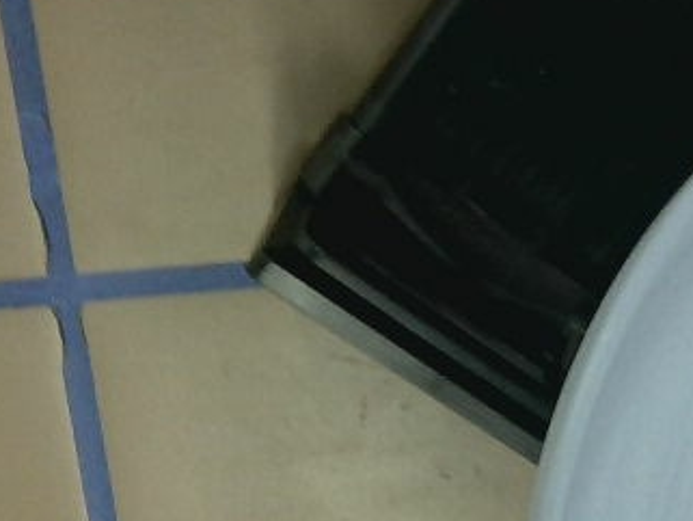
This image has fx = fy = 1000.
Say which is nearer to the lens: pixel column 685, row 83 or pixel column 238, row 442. pixel column 685, row 83
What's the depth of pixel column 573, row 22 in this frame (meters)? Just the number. 0.298
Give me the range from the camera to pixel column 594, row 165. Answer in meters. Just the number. 0.309
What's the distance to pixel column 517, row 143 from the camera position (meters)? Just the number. 0.308
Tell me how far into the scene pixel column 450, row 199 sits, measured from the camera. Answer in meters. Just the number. 0.309
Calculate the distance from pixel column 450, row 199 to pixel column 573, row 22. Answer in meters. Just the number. 0.065
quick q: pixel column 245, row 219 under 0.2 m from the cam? no
